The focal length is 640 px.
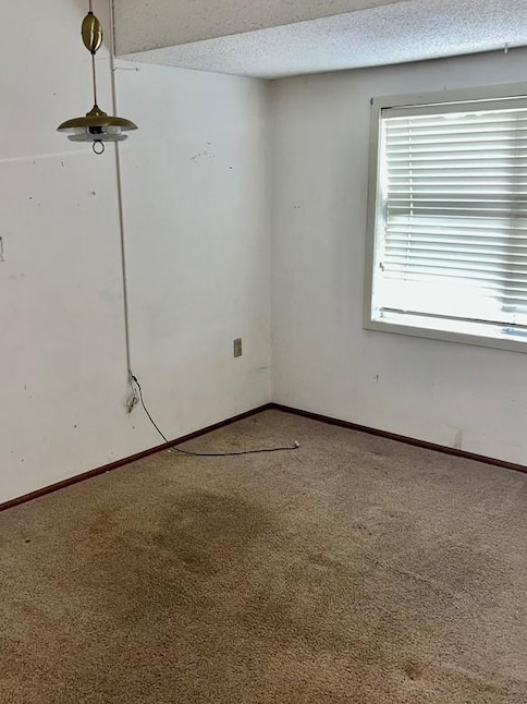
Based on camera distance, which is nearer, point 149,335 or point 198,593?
point 198,593

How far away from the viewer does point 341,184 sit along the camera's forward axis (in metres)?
3.89

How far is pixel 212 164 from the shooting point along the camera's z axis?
12.4 feet

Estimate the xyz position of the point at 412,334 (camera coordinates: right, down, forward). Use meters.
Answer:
(0.86, -0.11, 3.74)

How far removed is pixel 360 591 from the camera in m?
2.45

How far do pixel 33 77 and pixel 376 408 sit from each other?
8.71 feet

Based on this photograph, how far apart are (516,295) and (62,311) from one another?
2.35 m

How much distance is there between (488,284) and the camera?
3.46m

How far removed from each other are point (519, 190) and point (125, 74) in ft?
6.93

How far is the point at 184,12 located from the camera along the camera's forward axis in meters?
2.80

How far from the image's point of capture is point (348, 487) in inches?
130

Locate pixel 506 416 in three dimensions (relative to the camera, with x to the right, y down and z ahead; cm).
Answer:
(132, 35, 350)

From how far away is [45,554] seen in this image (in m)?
2.68

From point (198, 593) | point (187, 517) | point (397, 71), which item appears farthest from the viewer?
point (397, 71)

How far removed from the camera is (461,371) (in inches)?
142

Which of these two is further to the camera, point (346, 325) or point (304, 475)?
point (346, 325)

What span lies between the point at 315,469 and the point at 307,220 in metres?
1.59

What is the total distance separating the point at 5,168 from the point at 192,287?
4.32 ft

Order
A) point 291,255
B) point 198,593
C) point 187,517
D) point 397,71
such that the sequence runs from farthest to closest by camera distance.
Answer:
point 291,255 → point 397,71 → point 187,517 → point 198,593

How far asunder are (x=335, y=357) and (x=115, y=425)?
147cm

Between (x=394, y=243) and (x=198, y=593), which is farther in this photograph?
(x=394, y=243)

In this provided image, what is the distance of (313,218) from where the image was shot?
4.05 metres

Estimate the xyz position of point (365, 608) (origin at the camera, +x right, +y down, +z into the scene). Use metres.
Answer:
(0.37, 0.92, 2.35)
